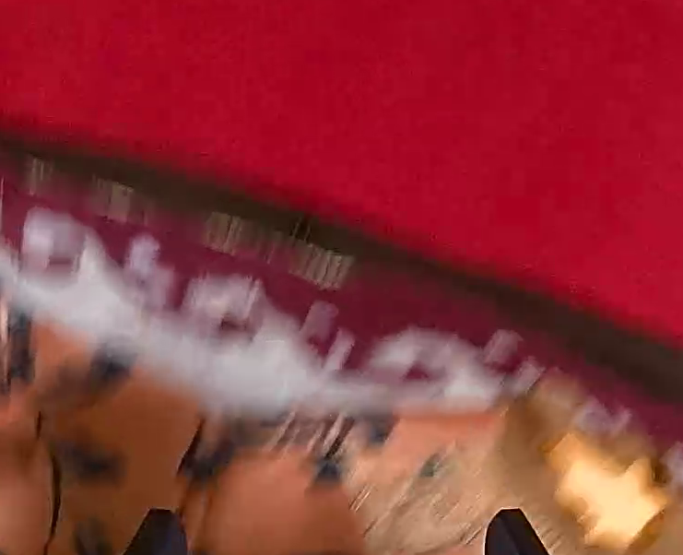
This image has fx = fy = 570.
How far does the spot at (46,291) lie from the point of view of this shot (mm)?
About 244 millimeters.
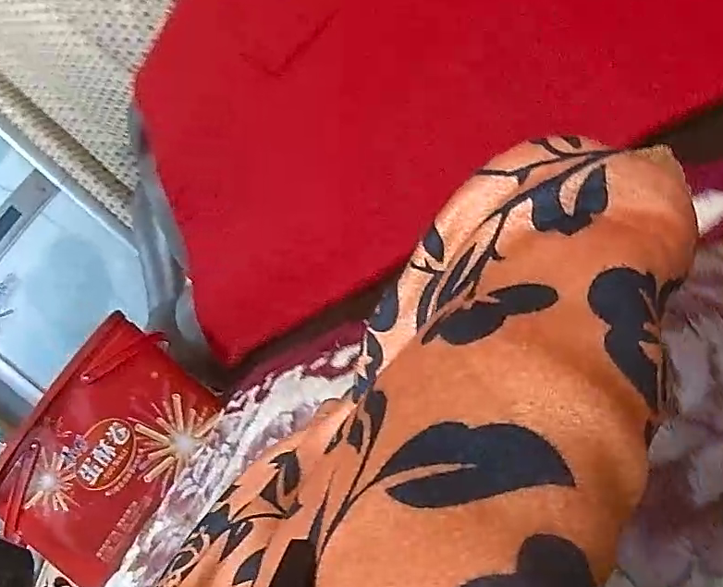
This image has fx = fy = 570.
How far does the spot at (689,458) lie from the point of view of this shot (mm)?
About 154 millimeters.
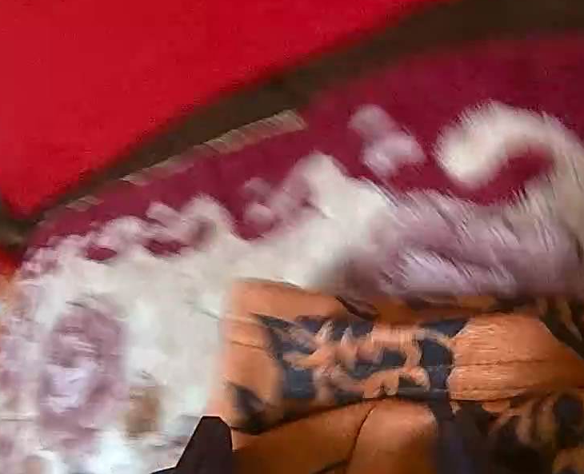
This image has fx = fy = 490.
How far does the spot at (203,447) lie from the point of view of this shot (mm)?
About 102 millimeters.
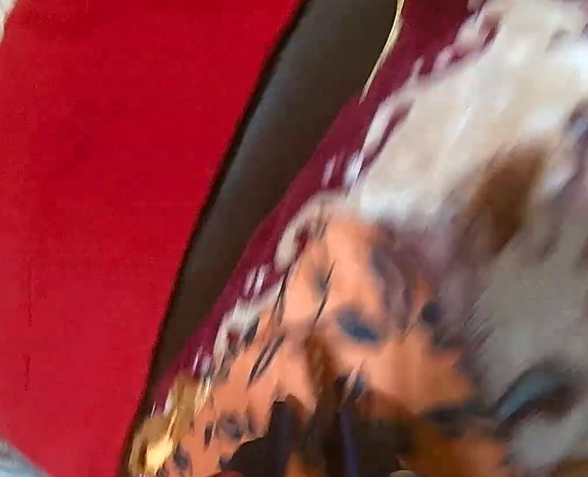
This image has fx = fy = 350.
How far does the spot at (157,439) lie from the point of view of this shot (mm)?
About 280 millimeters.
